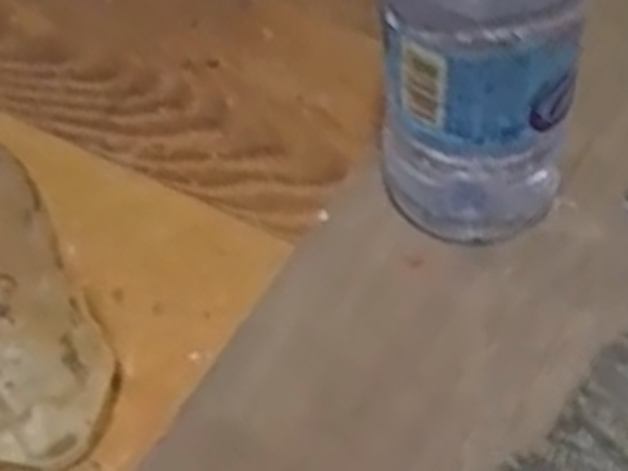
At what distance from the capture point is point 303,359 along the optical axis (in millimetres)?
445

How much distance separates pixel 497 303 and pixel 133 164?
0.525 ft

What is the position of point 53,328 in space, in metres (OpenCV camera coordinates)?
(-0.077, 0.028, 0.373)

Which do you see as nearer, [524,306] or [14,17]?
[524,306]

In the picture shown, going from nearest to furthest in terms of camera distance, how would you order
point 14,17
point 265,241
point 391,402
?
1. point 391,402
2. point 265,241
3. point 14,17

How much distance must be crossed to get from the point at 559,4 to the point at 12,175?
6.84 inches

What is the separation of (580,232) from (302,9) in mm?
165

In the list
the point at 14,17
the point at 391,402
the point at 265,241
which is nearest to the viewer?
the point at 391,402

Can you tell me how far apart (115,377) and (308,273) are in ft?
0.265

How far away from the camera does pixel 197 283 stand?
1.558 ft

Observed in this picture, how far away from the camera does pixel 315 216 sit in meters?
0.485

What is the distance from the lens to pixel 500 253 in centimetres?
47.2

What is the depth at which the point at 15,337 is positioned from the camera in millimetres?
361

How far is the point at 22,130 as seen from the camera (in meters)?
0.523

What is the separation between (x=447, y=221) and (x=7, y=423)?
17.7 cm

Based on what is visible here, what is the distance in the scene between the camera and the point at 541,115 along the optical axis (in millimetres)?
414

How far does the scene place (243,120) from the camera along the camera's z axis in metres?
0.517

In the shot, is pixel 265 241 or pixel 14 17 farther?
pixel 14 17

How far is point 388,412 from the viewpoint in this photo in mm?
428

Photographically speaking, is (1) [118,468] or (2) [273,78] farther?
(2) [273,78]

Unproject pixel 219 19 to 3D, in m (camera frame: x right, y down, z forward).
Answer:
(-0.041, -0.094, 0.546)

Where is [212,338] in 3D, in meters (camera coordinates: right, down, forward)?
(-0.037, 0.038, 0.459)

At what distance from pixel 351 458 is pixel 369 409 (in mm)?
21
